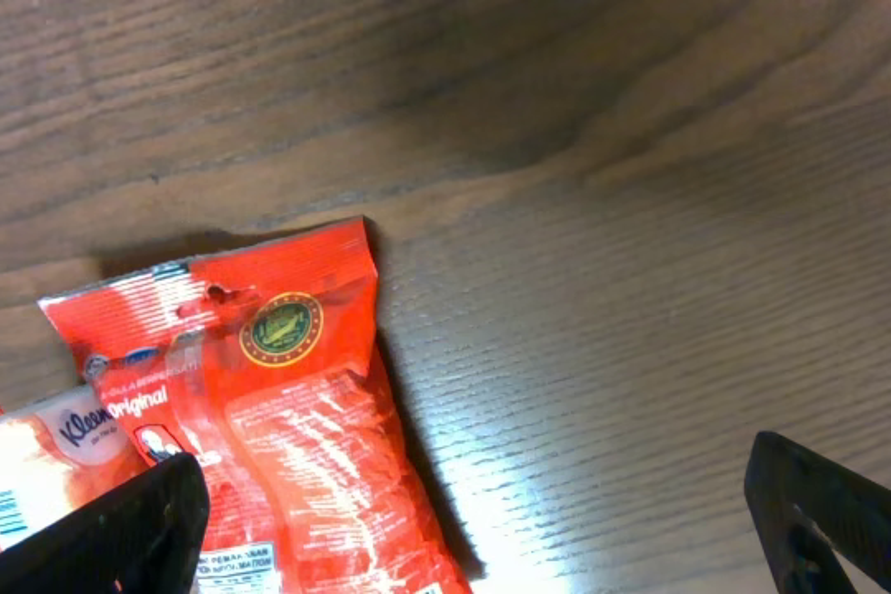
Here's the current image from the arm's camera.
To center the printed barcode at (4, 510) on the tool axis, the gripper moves 139 mm to the left and 55 mm down.
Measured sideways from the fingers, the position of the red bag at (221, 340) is 83 mm to the left.
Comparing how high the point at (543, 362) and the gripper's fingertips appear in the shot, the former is higher.
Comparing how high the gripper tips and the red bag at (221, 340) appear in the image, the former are lower.
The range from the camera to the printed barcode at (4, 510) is 160 mm.
